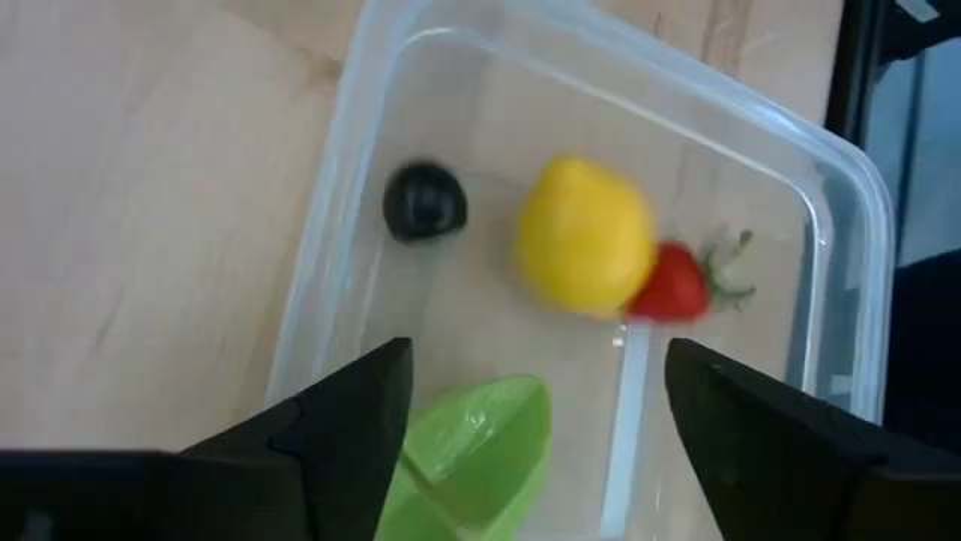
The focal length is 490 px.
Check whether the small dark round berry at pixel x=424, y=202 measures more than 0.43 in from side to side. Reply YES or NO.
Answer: YES
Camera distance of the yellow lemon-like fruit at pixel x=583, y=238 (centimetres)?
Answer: approx. 14.5 cm
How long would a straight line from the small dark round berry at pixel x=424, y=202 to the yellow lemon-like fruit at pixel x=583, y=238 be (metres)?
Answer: approx. 0.048 m
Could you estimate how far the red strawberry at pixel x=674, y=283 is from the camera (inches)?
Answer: approx. 6.9 in
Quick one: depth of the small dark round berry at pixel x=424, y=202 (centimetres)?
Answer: approx. 14.3 cm
